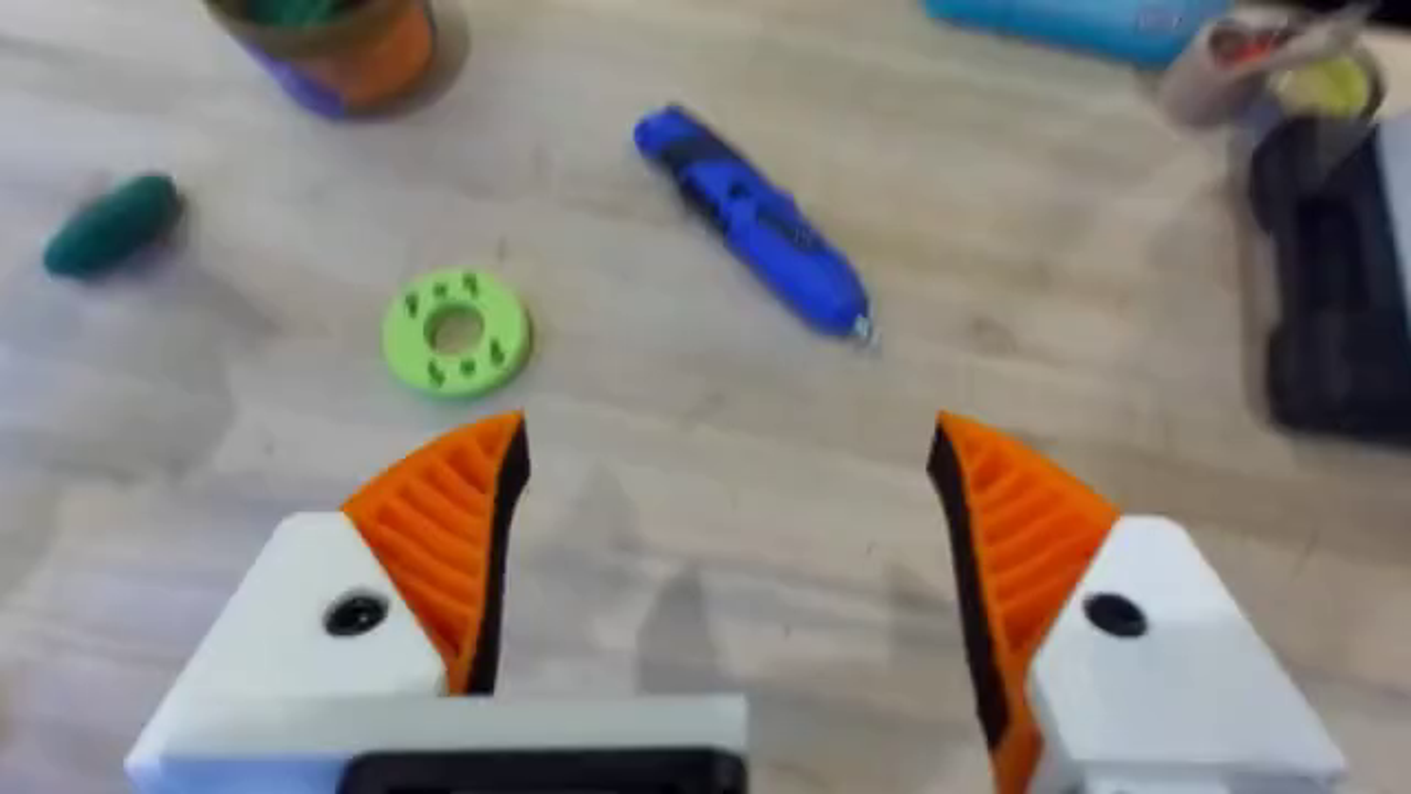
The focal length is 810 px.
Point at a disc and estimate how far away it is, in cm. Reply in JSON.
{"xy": [459, 331], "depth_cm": 52.8}
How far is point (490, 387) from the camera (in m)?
0.510
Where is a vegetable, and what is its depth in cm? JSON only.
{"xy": [111, 226], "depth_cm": 51.4}
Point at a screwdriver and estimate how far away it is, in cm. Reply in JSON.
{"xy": [750, 221], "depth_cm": 52.6}
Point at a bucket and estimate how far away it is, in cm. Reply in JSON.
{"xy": [334, 45], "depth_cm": 50.3}
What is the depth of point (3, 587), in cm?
47.0
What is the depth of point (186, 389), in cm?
51.3
